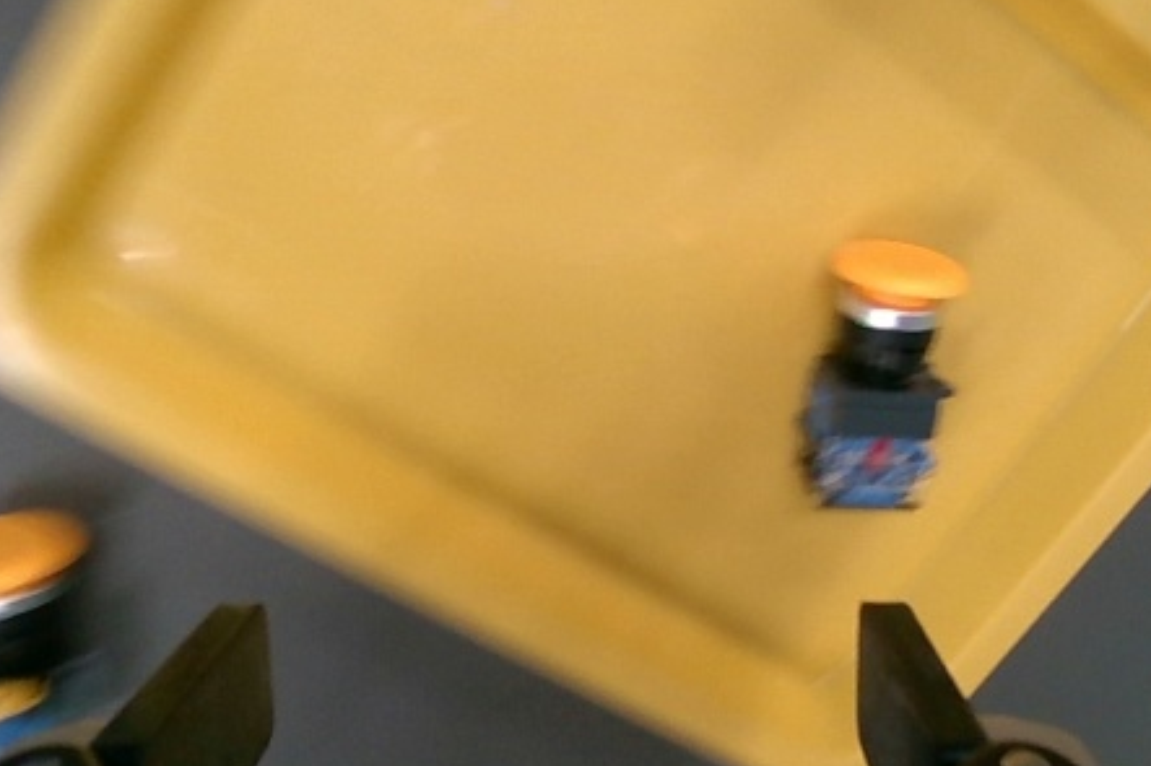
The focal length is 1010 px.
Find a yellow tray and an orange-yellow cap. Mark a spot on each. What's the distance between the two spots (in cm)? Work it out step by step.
Yellow tray: pixel (526, 1), depth ≈ 28.3 cm
Orange-yellow cap: pixel (895, 273), depth ≈ 28.6 cm
Gap across the image ≈ 13.0 cm
Depth gap = 28.6 - 28.3 = 0.3 cm
Total distance = √(gap across the image² + depth gap²) = √(13.0² + 0.3²) = 13.0 cm
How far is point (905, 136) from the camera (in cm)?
30.5
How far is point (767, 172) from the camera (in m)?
0.303
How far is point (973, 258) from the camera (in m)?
0.318
